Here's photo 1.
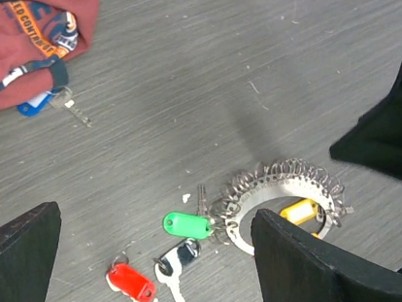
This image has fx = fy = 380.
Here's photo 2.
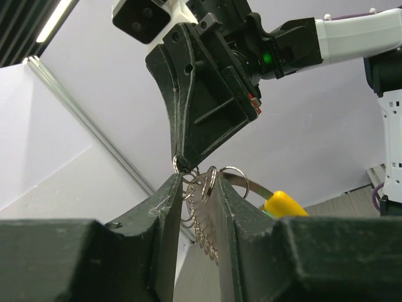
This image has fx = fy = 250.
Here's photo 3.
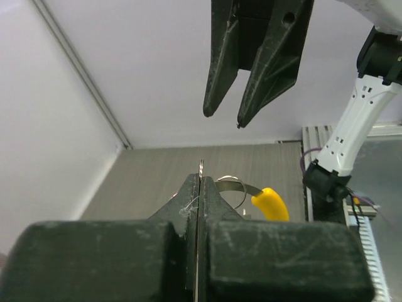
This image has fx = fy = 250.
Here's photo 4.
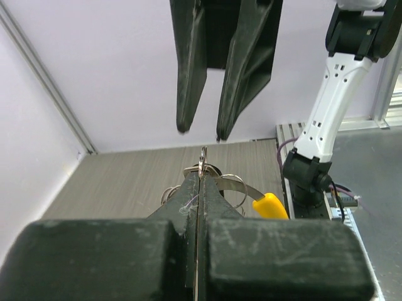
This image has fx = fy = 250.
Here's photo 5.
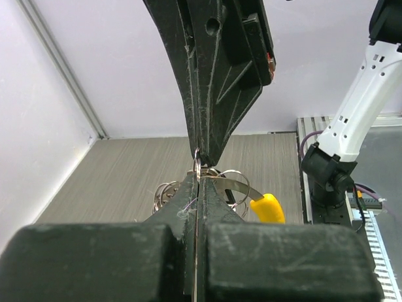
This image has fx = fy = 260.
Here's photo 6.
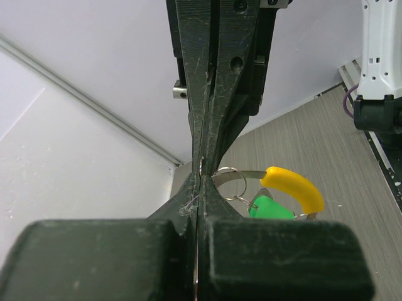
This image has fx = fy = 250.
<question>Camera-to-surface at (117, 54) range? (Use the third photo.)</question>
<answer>79.7 cm</answer>
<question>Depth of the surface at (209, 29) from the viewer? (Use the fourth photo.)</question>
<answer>17.9 cm</answer>
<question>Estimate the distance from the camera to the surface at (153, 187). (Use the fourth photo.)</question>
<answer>72.5 cm</answer>
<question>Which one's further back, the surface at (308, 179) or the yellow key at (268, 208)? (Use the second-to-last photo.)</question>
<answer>the surface at (308, 179)</answer>
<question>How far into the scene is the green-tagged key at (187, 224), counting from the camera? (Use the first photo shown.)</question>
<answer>37.6 cm</answer>
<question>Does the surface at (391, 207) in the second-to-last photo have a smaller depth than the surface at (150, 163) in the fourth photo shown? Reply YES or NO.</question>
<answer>YES</answer>
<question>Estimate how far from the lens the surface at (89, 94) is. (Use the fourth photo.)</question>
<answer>82.5 cm</answer>
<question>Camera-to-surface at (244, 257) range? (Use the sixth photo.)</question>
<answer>3.1 cm</answer>
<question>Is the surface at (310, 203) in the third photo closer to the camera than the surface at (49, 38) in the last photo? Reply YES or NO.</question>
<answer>YES</answer>
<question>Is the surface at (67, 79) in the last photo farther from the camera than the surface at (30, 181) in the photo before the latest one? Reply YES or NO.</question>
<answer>YES</answer>
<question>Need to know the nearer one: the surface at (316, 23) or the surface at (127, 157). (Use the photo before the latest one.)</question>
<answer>the surface at (316, 23)</answer>
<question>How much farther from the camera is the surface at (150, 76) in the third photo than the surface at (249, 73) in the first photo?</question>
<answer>37.7 cm</answer>
